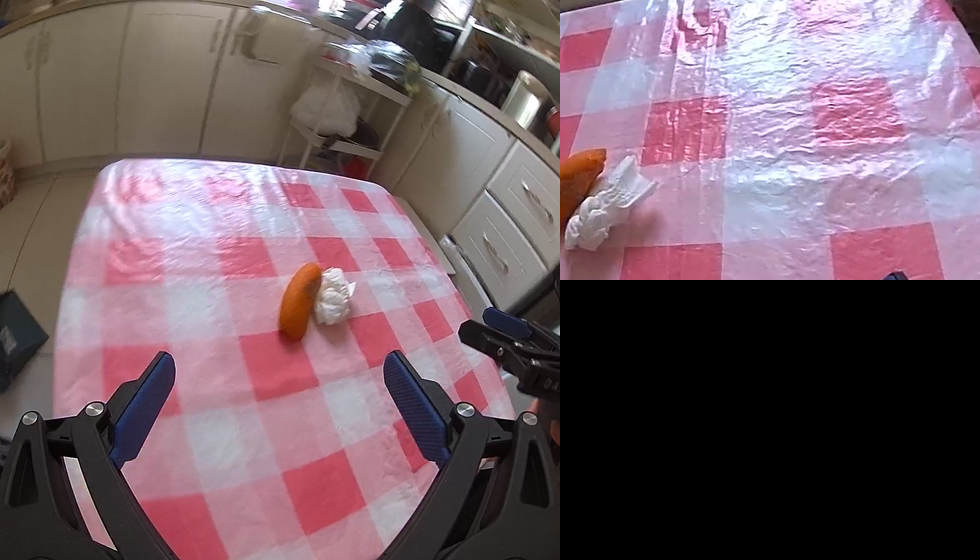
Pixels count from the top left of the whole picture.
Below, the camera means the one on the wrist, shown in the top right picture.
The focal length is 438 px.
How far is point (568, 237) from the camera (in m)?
0.227
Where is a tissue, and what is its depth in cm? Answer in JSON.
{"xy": [610, 211], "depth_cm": 23.0}
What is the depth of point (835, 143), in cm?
25.1
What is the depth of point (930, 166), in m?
0.225
